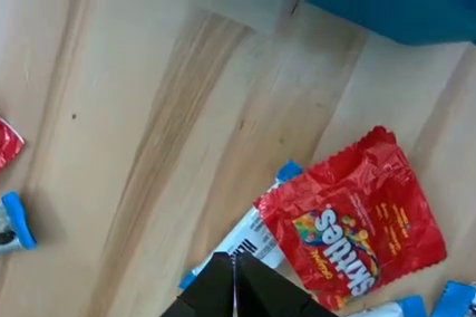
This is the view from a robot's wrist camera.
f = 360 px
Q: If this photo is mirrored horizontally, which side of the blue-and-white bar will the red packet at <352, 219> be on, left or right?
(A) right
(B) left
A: B
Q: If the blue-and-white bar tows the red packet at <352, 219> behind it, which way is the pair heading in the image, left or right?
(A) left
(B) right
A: A
